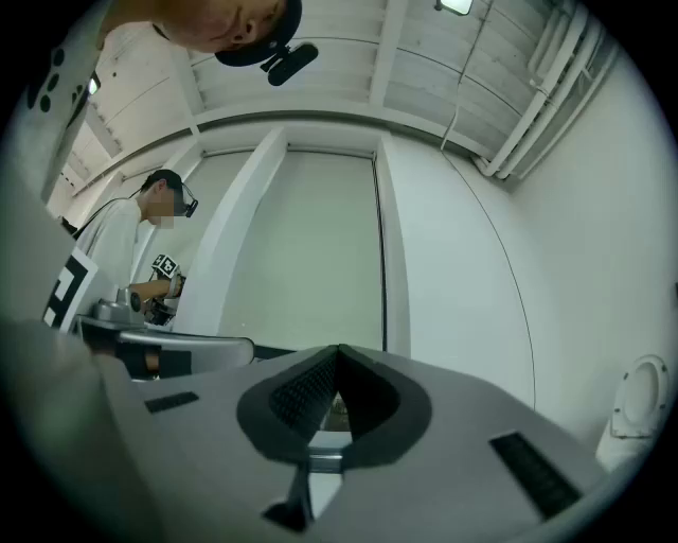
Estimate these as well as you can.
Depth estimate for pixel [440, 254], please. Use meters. 0.619 m.
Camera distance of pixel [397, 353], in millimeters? 546 mm.
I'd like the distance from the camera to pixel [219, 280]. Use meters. 0.597 m.
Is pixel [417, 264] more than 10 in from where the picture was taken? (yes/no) Yes.
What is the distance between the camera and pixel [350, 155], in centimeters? 113.3 cm.
